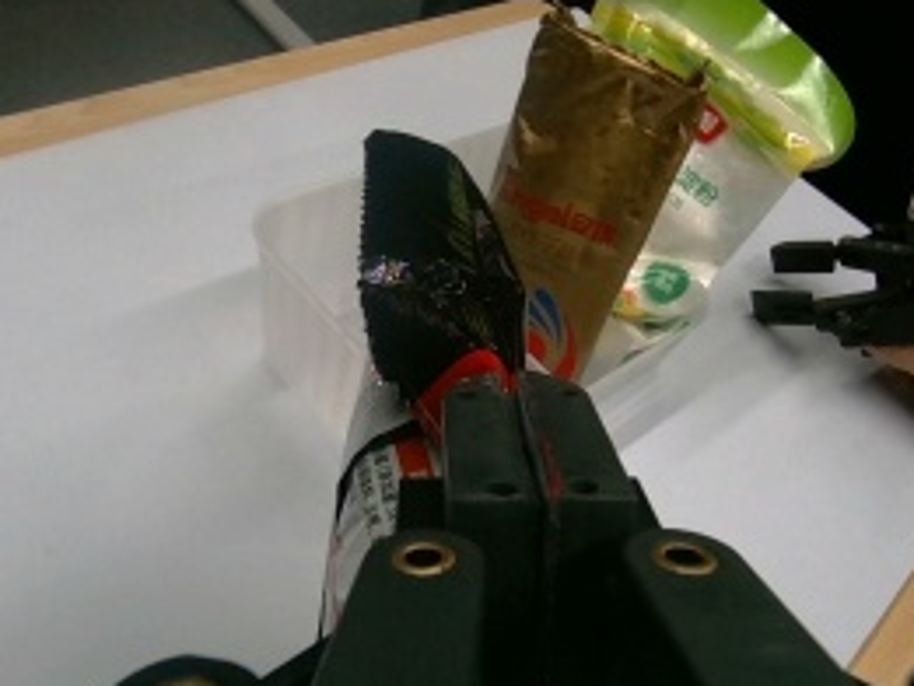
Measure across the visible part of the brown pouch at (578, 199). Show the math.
Physical size ≈ 7.8 cm
Endpoints: (498, 161), (647, 232)
Apparent size = √((647 − 498)² + (232 − 161)²) = 165 px
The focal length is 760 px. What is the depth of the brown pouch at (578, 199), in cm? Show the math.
Distance = focal length × physical size / apparent size = 760 × 7.8 / 165 = 35.9 cm
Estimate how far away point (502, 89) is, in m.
0.606
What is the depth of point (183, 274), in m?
0.417
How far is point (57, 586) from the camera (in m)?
0.309
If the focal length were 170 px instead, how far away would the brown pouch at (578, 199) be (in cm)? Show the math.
Distance = focal length × physical size / apparent size = 170 × 7.8 / 165 = 8.0 cm
